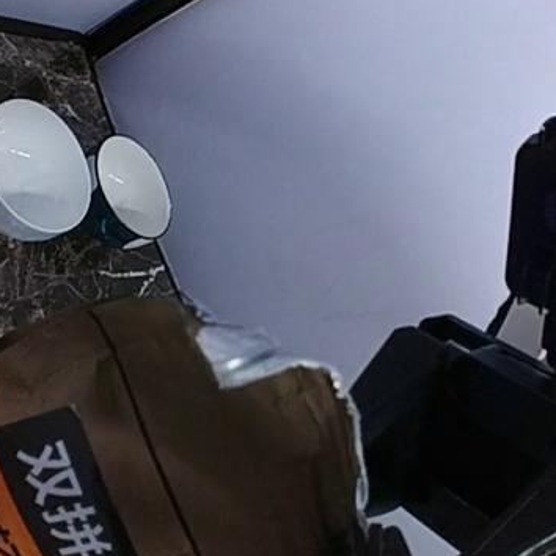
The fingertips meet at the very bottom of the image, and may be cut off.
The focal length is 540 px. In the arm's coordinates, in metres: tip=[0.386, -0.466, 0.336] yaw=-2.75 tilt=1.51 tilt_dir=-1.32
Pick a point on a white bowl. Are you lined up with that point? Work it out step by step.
White bowl: pixel (29, 175)
Where the gripper would land if lowered straight down: left of the image
Error right in the image ≈ -0.072 m (measured parallel to the ground, though from here the point appears right of the landing spot)
Error up in the image ≈ 0.324 m
Image right, in the arm's axes = (cos(yaw), sin(yaw)) = (cos(-2.75), sin(-2.75)) = (-0.924, -0.382)
Image up, in the arm's axes = (-sin(yaw), cos(yaw)) = (0.382, -0.924)
Move = error right × image right + error up × image up = -0.072 × (-0.924, -0.382) + 0.324 × (0.382, -0.924) = (0.190, -0.272) m
Target = tip + move = (0.386, -0.466) + (0.190, -0.272) = (0.576, -0.738) m
Distance to move = √(0.190² + (-0.272)²) = 0.332 m
Lined up (within 0.02 m)? 0.332 ≥ 0.02, so no
